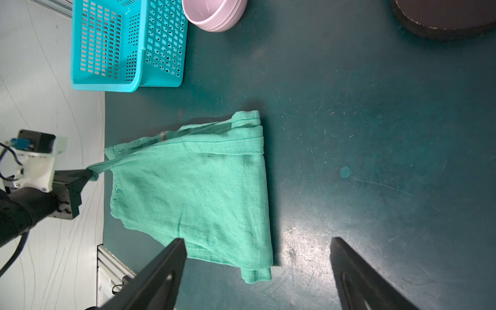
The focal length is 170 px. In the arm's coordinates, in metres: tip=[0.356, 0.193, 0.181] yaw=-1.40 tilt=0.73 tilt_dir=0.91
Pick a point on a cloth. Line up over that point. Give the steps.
Cloth: at (190, 188)
Spot straight below the gripper: (314, 198)
Gap right in the picture ~ -0.235 m
Gap up in the picture ~ -0.004 m
Picture right, in the arm's axes = (cos(yaw), sin(yaw)) = (cos(-1.40), sin(-1.40)) = (0.170, -0.985)
Picture up, in the arm's axes = (-sin(yaw), cos(yaw)) = (0.985, 0.170)
Move = gap right * picture right + gap up * picture up = -0.235 * (0.170, -0.985) + (-0.004) * (0.985, 0.170) = (-0.044, 0.231) m
Target = tip + move = (0.356, 0.193) + (-0.044, 0.231) = (0.312, 0.424) m
Distance to move = sqrt((-0.044)**2 + 0.231**2) = 0.235 m
Lined up before the move (within 0.02 m)? 0.235 >= 0.02, so no
